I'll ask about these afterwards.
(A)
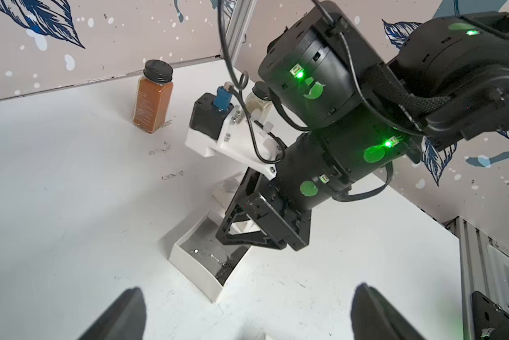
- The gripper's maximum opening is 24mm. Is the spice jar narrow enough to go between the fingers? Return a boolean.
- False
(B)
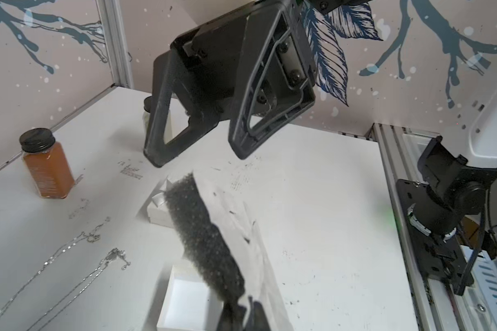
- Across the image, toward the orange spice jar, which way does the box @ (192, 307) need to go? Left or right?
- Left
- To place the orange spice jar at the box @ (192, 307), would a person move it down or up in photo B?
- Down
